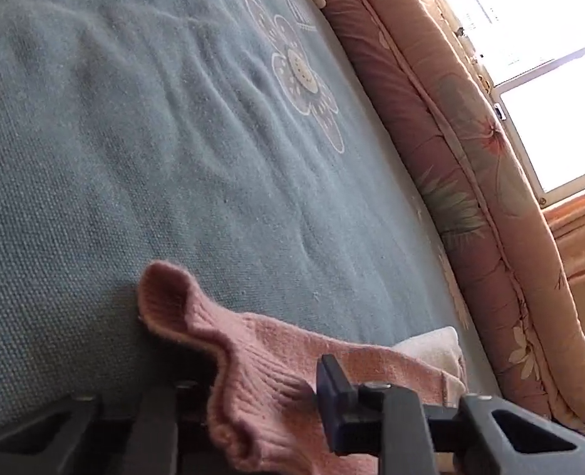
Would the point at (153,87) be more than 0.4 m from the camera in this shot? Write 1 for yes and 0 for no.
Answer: 0
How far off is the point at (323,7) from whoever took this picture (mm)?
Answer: 814 mm
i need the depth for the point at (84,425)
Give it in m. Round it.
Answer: 0.08 m
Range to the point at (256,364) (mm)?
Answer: 122 mm
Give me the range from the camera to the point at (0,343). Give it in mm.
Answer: 84 mm
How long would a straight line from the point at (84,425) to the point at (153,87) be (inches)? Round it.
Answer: 6 in
